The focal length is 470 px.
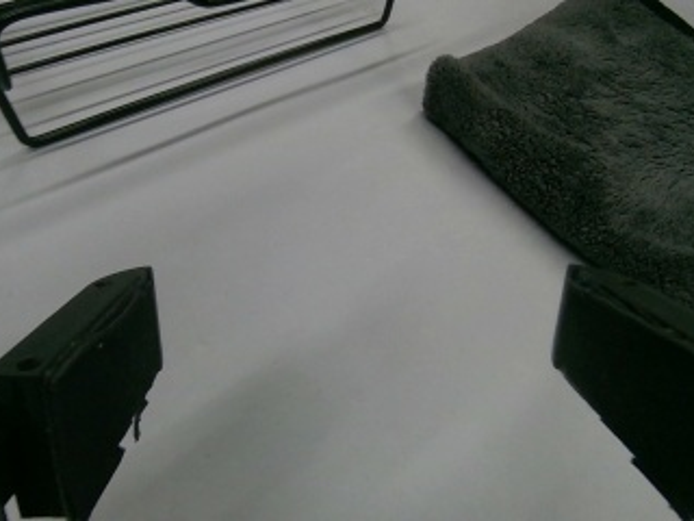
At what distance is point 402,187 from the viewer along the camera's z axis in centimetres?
19.9

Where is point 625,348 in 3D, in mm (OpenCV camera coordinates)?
(44, 14, 79)

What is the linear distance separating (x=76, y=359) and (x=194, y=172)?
0.441ft

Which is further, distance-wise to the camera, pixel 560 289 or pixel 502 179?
pixel 502 179

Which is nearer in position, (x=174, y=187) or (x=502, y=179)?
(x=174, y=187)

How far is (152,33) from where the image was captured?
9.32 inches

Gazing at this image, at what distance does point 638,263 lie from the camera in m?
0.176

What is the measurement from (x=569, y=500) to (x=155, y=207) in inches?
6.48

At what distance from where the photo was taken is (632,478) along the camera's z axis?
0.144m

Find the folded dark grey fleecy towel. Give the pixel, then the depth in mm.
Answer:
(627,140), 206 mm

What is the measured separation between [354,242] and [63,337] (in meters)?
0.123

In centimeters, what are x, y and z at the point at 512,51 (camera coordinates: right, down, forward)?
(7.9, -10.0, 23.2)

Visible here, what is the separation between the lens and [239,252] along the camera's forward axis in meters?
0.167

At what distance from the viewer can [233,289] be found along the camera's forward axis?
0.518ft

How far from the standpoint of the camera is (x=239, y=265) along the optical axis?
0.164 metres

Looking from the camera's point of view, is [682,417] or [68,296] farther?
[68,296]

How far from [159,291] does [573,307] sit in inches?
4.81

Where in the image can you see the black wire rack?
(172, 66)

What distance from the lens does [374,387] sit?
5.76 inches
